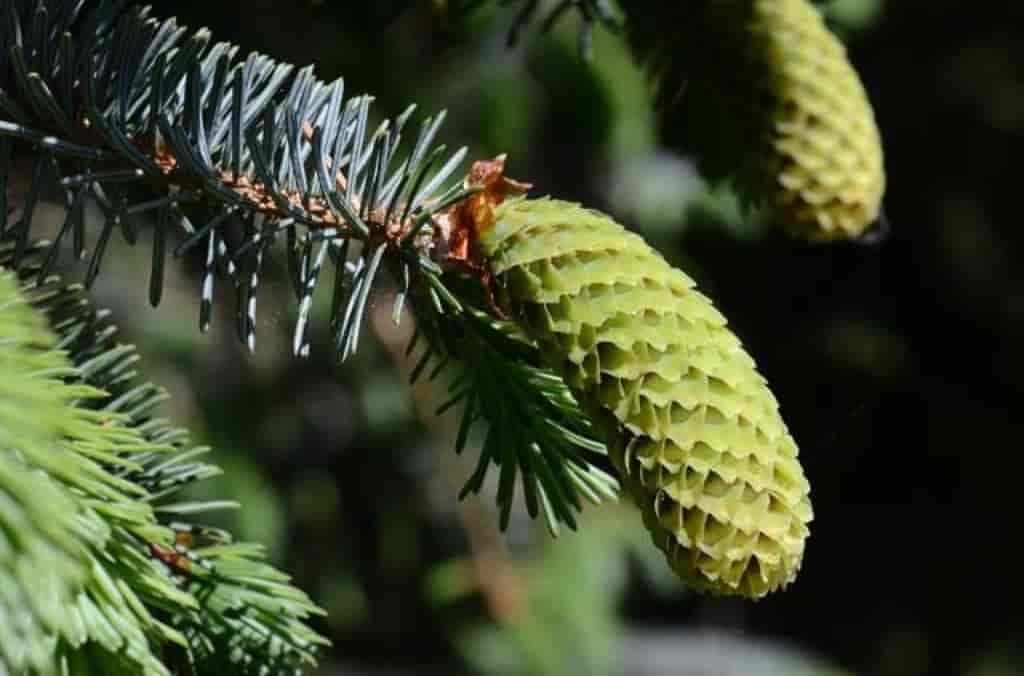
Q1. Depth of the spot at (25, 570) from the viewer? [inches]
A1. 10.7 in.

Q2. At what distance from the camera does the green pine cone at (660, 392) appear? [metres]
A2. The camera is 0.315 m from the green pine cone at (660, 392).

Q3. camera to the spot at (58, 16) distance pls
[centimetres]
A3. About 34.2 cm.

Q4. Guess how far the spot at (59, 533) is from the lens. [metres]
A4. It's 0.276 m away.

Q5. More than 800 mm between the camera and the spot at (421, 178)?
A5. No.

